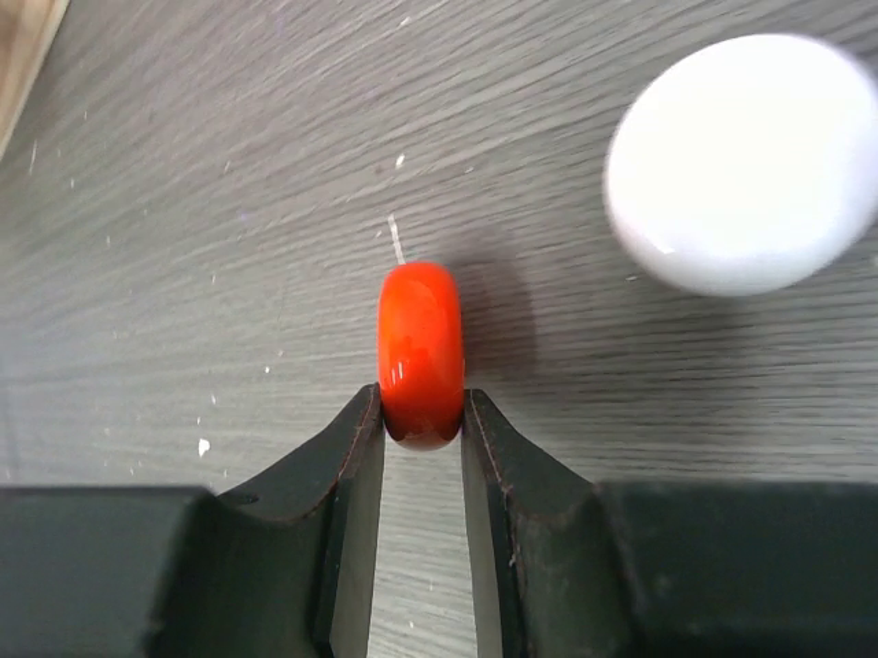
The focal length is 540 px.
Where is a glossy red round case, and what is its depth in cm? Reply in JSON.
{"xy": [421, 350], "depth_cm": 12.1}
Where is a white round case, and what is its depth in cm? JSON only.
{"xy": [741, 165], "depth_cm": 9.8}
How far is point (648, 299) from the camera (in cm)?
12.9
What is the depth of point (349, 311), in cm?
18.8
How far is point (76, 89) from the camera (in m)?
0.298
